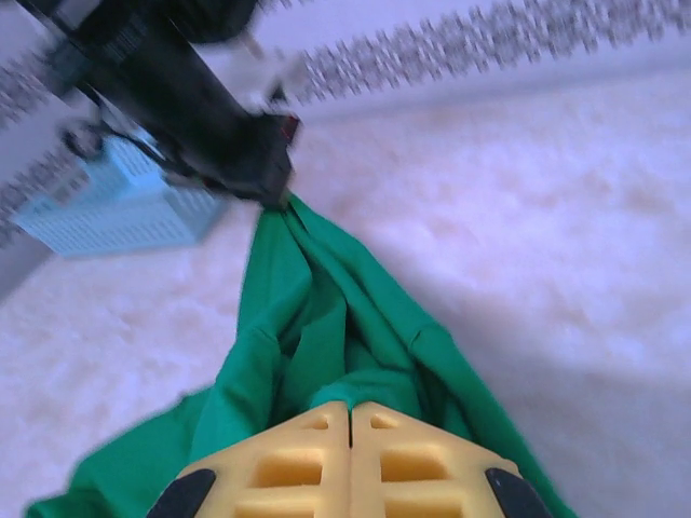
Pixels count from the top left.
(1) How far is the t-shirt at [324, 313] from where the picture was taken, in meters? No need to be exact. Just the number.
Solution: 0.28
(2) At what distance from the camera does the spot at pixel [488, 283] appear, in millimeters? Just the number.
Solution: 333
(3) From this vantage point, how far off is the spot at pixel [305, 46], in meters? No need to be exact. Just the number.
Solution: 0.60
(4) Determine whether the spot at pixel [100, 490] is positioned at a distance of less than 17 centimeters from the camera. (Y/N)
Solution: N
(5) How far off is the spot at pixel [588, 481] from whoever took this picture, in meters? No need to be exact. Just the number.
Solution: 0.22
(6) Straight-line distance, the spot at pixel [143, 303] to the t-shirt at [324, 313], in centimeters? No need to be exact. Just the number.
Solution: 29
